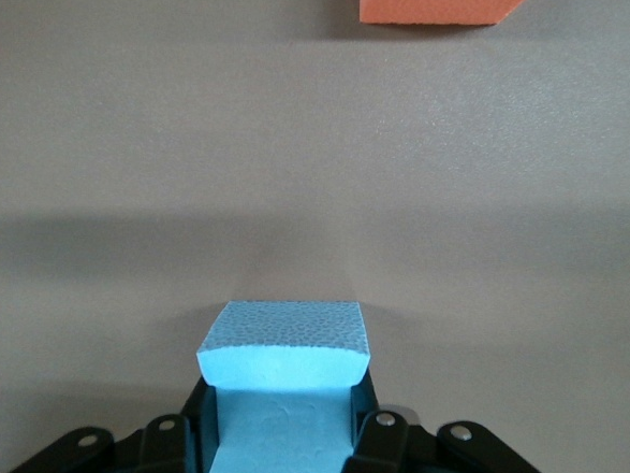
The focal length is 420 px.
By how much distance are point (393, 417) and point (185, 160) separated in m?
0.135

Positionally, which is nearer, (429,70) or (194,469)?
(194,469)

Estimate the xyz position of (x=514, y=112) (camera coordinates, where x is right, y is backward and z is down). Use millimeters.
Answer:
(88, -182, -55)

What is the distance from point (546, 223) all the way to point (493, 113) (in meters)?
0.056

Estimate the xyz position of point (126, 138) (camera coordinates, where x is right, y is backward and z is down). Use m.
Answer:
(-0.084, -0.184, -0.044)

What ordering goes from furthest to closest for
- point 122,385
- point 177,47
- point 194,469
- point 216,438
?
1. point 122,385
2. point 177,47
3. point 216,438
4. point 194,469

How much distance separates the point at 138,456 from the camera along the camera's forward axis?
108 millimetres

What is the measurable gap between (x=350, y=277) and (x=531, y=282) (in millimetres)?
84

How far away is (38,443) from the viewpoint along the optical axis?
8.07 inches

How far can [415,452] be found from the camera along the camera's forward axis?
0.109m

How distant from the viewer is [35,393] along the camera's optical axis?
0.201 meters

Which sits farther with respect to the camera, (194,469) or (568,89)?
(568,89)

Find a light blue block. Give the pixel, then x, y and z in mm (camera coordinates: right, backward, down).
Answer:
(284, 344), at (-10, -136, 35)

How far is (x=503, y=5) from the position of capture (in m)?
0.156

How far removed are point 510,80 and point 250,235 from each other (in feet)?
0.439

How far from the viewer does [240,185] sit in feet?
0.612

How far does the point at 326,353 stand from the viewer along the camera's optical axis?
13.5 cm

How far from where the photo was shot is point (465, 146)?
0.184m
